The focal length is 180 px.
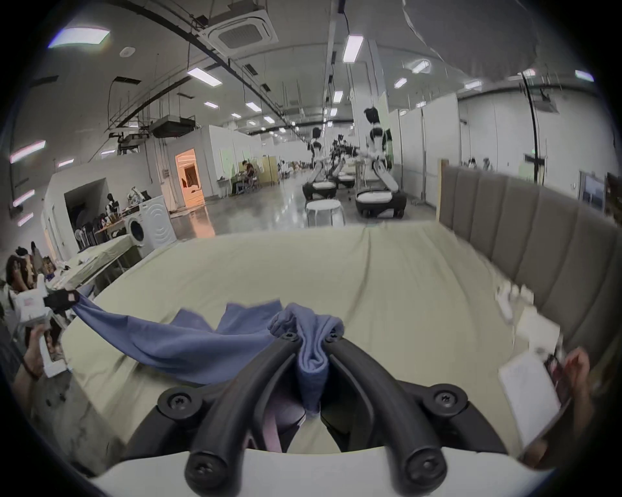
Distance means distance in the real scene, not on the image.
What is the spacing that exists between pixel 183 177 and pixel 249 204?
4.607 m

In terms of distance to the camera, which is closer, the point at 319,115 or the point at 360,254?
the point at 360,254

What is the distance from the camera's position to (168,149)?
566.5 cm

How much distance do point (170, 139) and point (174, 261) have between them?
8432 millimetres

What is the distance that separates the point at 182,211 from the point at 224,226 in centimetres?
430.1

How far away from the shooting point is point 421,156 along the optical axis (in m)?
2.641

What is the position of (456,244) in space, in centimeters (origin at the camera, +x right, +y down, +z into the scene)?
(65.2, -2.1, 65.9)

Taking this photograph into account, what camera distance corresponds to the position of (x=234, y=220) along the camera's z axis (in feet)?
11.501

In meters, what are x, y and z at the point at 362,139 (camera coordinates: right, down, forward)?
(1.619, -3.471, 5.046)

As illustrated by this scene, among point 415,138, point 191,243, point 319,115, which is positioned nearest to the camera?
point 191,243

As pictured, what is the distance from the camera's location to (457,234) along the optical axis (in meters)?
0.732

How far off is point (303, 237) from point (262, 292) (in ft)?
1.478

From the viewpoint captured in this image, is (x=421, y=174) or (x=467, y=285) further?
(x=421, y=174)

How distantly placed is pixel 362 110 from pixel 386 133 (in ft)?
13.114

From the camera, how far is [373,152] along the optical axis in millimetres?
2027

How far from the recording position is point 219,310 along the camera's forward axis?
486 mm

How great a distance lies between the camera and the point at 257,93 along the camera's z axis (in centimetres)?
483.4

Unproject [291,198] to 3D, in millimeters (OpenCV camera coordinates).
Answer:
(-513, -1295, 4650)

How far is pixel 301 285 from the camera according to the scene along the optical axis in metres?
0.571

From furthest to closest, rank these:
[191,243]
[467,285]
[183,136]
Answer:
1. [183,136]
2. [191,243]
3. [467,285]

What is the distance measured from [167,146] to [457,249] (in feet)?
31.345

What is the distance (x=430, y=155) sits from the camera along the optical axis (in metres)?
2.363

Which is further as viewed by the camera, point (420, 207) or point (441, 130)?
point (420, 207)
